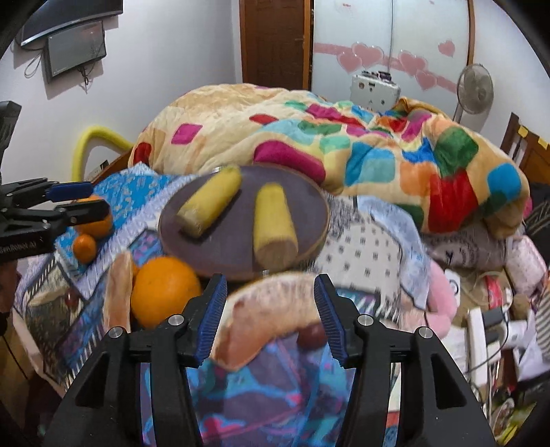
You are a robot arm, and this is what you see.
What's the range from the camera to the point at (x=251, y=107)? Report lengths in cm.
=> 68.1 cm
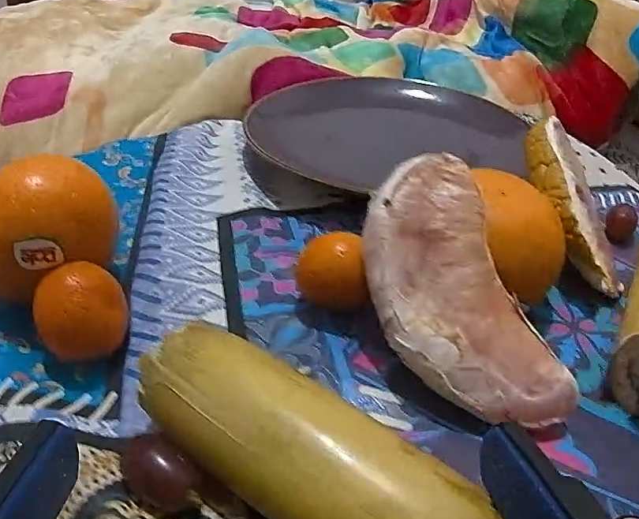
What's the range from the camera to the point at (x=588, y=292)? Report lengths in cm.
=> 20.2 cm
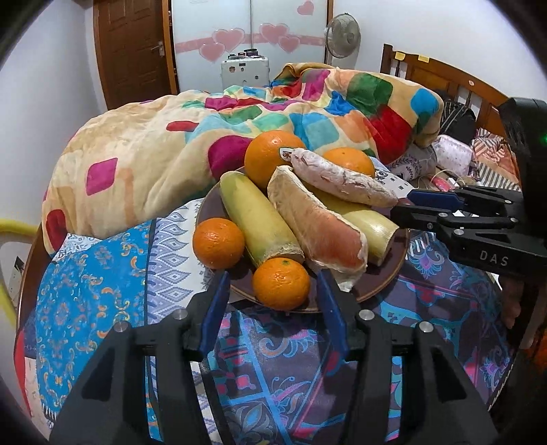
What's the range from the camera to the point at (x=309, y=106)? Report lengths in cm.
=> 53.5 cm
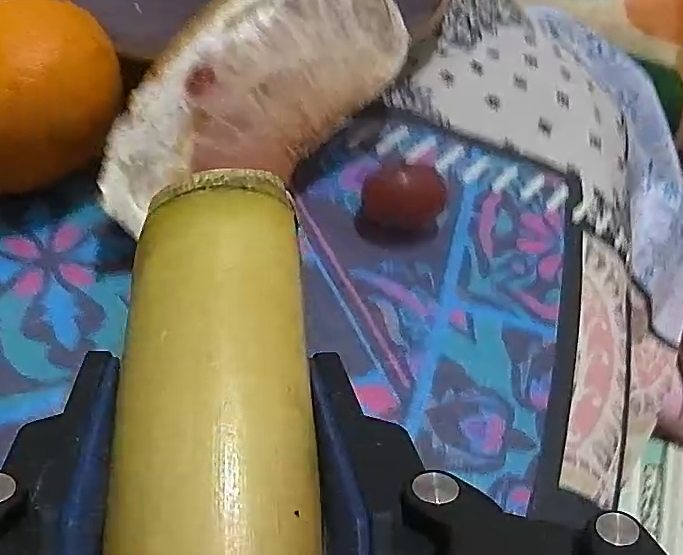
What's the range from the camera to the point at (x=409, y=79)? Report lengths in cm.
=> 22.3 cm
